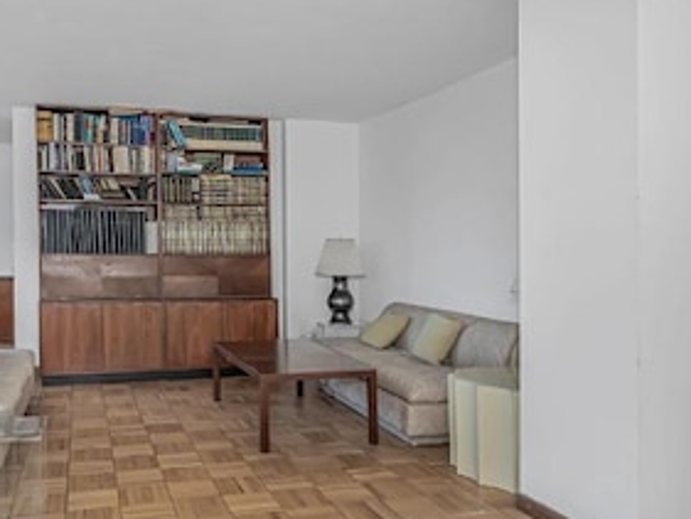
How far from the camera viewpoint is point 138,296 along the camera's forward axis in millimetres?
6283

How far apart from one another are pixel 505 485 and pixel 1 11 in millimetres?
3487

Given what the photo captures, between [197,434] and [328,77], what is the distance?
266 cm

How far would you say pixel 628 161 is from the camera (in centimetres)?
257

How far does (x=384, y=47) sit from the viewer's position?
439 cm

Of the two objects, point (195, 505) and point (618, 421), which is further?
point (195, 505)

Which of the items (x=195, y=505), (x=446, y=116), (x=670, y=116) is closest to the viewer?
(x=670, y=116)

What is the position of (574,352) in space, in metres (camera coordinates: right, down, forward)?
(0.89, 0.37, 2.84)

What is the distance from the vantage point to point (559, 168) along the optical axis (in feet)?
9.61

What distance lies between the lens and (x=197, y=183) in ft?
21.1

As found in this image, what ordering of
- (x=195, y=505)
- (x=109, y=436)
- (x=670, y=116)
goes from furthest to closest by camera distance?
(x=109, y=436) → (x=195, y=505) → (x=670, y=116)

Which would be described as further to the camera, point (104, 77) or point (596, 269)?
point (104, 77)

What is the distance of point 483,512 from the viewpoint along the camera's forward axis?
3130mm

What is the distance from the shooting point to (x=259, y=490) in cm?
333

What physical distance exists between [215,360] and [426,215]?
206cm

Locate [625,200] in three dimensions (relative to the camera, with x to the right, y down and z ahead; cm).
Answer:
(100, -21, 259)

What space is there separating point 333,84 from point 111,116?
2.11m

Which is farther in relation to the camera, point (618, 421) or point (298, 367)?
point (298, 367)

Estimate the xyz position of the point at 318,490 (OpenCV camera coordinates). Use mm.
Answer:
(-141, 1106, 3352)

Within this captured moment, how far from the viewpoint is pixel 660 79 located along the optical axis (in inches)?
100

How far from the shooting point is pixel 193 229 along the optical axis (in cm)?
647

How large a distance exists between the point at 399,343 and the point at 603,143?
125 inches

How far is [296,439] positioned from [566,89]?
2536 millimetres
